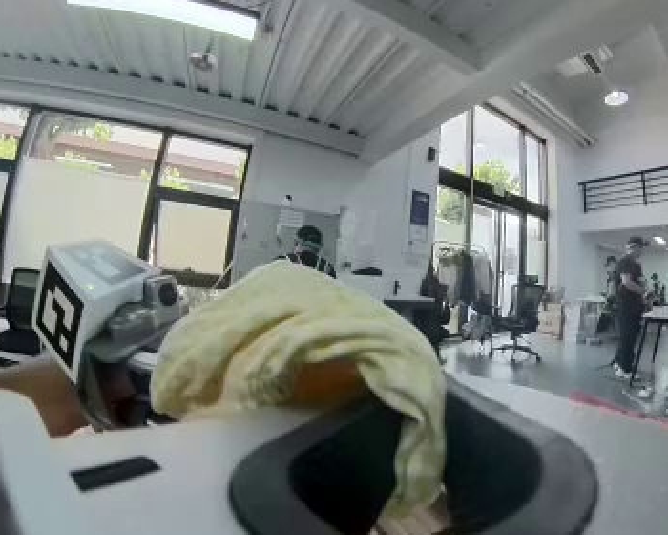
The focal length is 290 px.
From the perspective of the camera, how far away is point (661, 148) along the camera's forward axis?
321.1 centimetres

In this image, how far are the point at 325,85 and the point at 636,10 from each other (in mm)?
2367

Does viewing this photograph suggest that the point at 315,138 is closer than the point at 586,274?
Yes

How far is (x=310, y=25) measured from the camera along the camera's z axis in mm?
1636

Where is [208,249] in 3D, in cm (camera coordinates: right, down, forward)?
(-138.4, -17.6, 323.9)

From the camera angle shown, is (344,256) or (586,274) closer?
(344,256)

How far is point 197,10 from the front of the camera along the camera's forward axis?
46.96 inches

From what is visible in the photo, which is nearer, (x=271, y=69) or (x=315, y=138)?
(x=271, y=69)

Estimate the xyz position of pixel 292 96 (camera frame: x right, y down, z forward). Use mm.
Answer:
(-481, -1649, 2617)

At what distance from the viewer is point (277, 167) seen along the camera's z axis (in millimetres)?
3137

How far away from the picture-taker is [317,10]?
148.2cm

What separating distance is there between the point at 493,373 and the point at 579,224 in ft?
17.472

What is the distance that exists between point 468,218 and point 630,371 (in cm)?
330.7

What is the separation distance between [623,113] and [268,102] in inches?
304.31

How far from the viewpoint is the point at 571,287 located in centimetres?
515.5

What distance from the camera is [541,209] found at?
5060 mm

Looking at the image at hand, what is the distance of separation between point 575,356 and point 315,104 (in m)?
4.654

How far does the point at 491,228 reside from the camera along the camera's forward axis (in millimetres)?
4622

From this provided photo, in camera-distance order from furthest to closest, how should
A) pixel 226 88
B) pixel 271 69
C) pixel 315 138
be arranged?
pixel 315 138 → pixel 226 88 → pixel 271 69

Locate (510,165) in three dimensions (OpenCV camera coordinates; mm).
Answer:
(3511, -2066, 4826)

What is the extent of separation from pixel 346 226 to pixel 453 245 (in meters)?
1.887

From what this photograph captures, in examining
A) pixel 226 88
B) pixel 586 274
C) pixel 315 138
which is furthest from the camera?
pixel 586 274

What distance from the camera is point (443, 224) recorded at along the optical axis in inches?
167.48
